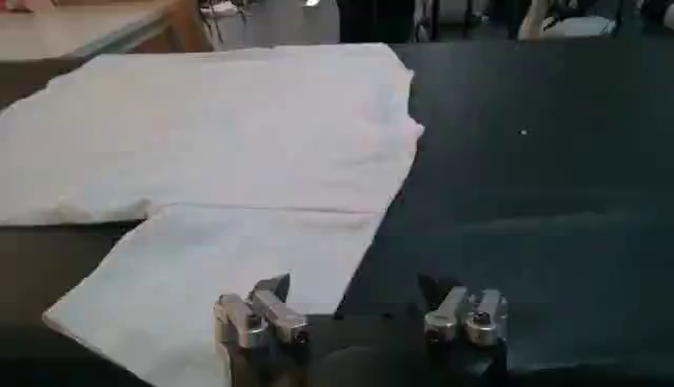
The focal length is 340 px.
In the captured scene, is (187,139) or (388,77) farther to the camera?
(388,77)

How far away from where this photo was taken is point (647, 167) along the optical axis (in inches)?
12.64

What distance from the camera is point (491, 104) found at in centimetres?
43.8

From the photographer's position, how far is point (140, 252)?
0.281 metres

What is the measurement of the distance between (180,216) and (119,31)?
0.877 metres

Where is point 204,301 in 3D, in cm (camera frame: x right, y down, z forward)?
(-9.7, 7.4, 24.6)

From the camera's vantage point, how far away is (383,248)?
0.274 metres

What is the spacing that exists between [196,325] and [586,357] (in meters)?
0.243

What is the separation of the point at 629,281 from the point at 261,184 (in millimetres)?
307

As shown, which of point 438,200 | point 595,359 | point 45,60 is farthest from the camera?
point 45,60

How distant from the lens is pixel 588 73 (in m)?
0.483

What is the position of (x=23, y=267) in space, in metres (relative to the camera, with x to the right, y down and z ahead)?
(-0.271, 0.059, 0.291)

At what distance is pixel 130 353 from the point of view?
0.719 ft

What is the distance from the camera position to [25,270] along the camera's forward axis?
0.947 ft

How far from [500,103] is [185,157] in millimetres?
392

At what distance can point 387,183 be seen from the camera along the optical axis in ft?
1.092

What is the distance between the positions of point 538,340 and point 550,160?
204 millimetres

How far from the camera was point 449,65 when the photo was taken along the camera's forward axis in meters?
0.538

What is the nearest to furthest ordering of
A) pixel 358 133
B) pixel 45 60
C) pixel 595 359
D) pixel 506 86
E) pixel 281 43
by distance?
pixel 595 359 → pixel 358 133 → pixel 506 86 → pixel 45 60 → pixel 281 43

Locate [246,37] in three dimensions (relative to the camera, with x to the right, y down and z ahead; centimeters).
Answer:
(-99.9, -174.0, 368.6)

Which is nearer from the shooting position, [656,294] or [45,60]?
[656,294]

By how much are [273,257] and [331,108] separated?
0.813 feet

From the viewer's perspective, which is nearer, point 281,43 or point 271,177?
point 271,177
